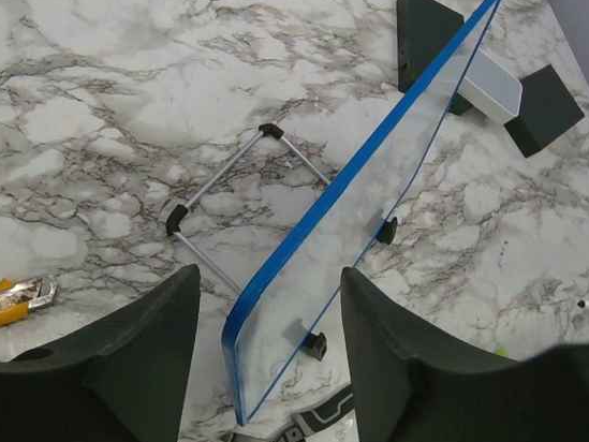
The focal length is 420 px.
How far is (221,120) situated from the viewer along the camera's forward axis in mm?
401

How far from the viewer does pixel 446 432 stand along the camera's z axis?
58 mm

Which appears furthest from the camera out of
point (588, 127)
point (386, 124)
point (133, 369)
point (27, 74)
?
point (588, 127)

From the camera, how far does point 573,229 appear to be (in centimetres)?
58.9

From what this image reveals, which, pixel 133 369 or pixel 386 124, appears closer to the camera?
pixel 133 369

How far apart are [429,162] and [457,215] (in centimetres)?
7.1

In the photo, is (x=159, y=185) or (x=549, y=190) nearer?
(x=159, y=185)

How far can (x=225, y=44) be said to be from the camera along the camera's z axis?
43.3 cm

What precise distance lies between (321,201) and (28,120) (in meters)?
0.28

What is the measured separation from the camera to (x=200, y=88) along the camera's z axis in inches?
15.83

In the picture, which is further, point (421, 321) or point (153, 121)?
point (153, 121)

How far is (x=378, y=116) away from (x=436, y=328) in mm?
433

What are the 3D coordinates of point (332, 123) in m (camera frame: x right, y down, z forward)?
(0.041, -0.106, 0.460)

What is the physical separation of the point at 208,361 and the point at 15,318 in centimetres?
13.7

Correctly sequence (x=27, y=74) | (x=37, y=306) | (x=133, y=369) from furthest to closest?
(x=27, y=74) > (x=37, y=306) > (x=133, y=369)

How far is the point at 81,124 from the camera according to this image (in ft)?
1.12

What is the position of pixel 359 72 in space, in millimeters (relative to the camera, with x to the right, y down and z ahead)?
(78, -178, 504)

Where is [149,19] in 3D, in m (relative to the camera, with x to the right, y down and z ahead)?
(-0.140, -0.195, 0.403)

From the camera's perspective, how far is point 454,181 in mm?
514

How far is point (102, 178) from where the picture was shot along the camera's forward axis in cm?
33.6

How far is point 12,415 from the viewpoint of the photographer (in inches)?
2.04

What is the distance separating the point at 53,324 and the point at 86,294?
0.03 m

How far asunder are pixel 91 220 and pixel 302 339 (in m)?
0.19
